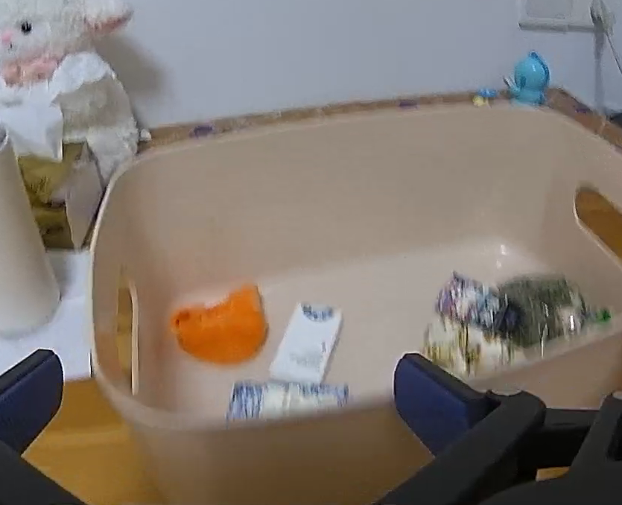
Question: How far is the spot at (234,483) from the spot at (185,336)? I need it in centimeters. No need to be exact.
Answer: 15

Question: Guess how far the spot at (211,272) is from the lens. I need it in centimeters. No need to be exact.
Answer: 37

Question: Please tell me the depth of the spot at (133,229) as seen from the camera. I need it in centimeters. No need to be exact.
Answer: 31

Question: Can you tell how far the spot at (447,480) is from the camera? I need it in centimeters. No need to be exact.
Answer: 7

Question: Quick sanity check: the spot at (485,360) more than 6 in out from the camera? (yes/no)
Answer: Yes

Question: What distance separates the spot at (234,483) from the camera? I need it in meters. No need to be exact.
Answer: 0.19

